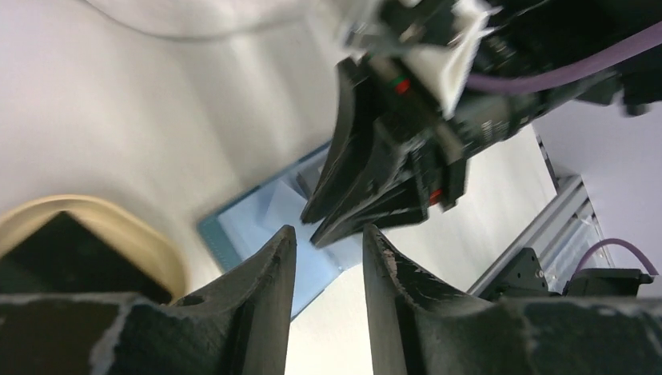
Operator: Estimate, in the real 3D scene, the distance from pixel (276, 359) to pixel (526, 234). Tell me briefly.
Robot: About 45.6 cm, straight-line.
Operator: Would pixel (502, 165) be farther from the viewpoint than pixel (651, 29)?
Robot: Yes.
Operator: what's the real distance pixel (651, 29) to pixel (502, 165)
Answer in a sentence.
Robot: It's about 33.7 cm.
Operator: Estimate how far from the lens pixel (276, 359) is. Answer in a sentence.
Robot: I'd estimate 9.8 cm.
